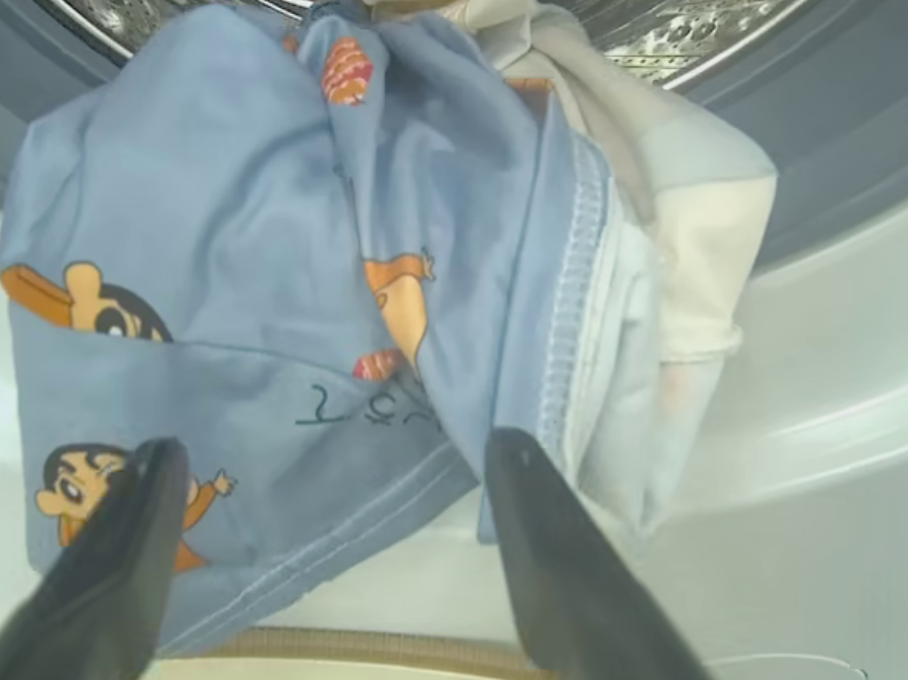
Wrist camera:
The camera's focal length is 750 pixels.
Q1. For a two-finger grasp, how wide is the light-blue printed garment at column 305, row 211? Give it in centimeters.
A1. 15.1 cm

